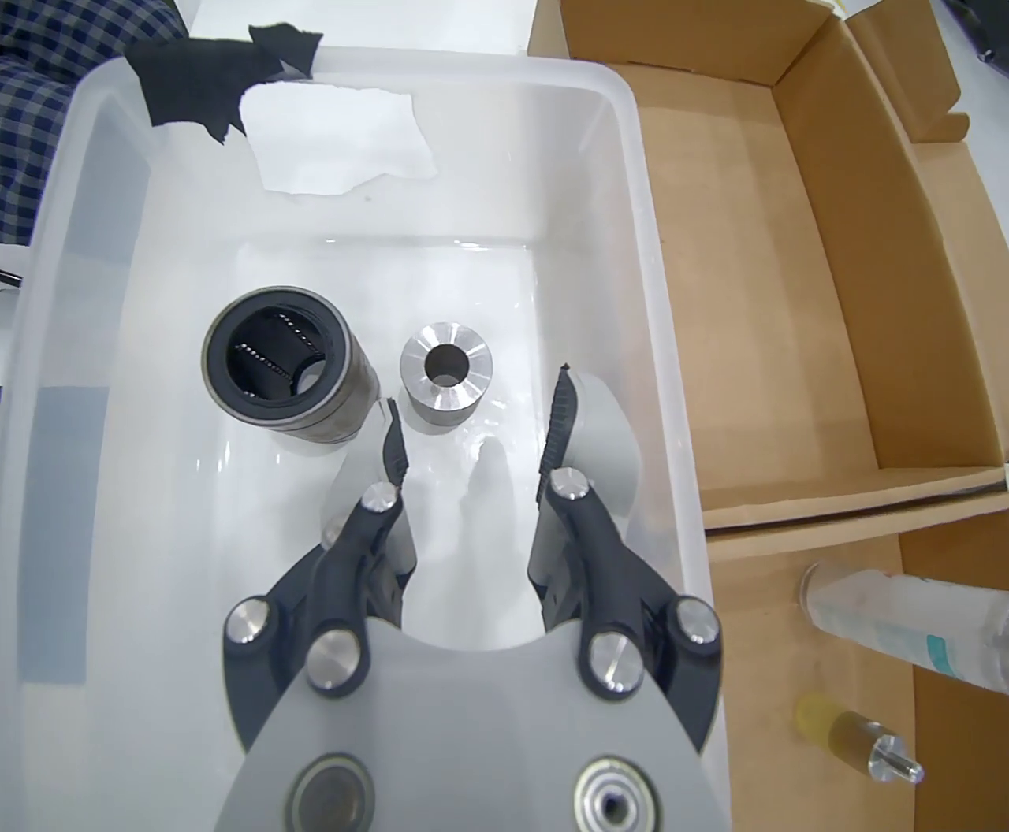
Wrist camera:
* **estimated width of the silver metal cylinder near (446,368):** 3.9 cm
